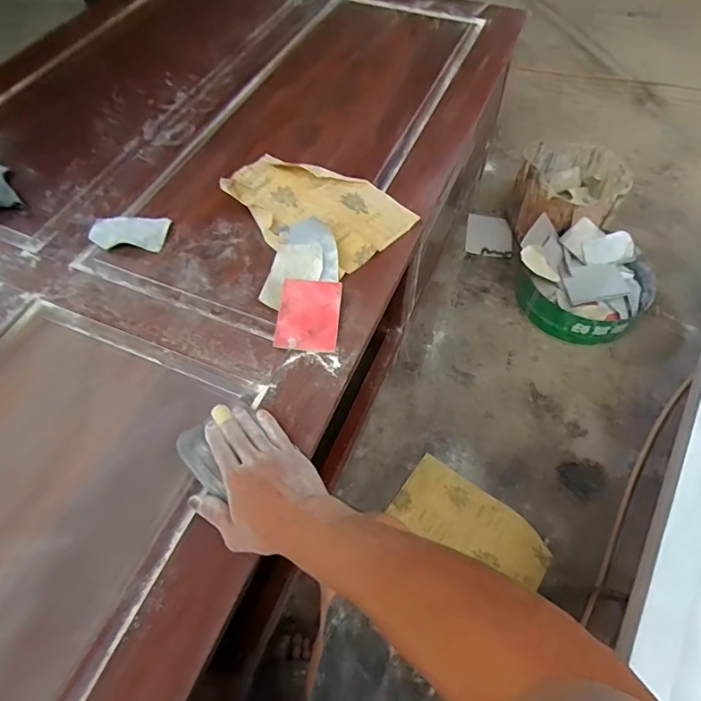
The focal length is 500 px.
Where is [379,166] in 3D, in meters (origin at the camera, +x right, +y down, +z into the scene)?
(0.046, -0.289, 0.790)

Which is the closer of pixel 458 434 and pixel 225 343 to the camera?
pixel 225 343

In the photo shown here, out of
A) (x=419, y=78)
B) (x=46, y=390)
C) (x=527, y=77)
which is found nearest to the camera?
(x=46, y=390)

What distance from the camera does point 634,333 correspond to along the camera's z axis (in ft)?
3.595

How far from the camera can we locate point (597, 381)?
1037mm

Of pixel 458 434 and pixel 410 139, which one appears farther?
pixel 458 434

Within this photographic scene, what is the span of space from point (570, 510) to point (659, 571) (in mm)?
285

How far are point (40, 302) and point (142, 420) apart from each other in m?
0.238

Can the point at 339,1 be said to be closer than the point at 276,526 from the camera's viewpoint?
No

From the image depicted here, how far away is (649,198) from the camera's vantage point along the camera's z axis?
4.285ft

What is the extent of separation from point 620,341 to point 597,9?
1.368 metres

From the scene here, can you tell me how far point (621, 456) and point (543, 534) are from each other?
23.0 cm

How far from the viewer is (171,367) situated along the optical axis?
0.592 metres

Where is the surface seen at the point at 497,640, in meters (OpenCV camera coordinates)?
(0.076, 0.149, 0.258)

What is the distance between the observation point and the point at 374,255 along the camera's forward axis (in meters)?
0.682

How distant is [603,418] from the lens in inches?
39.17

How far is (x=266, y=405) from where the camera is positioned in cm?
56.6

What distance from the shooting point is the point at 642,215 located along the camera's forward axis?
1.272m

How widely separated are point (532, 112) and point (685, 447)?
115.6 cm

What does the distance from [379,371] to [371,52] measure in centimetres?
59.5

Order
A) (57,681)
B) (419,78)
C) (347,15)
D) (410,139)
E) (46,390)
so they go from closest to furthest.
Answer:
1. (57,681)
2. (46,390)
3. (410,139)
4. (419,78)
5. (347,15)

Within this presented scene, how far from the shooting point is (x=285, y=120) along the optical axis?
82.4 centimetres

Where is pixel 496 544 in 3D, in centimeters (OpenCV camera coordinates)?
(25.2, 33.3, 86.6)
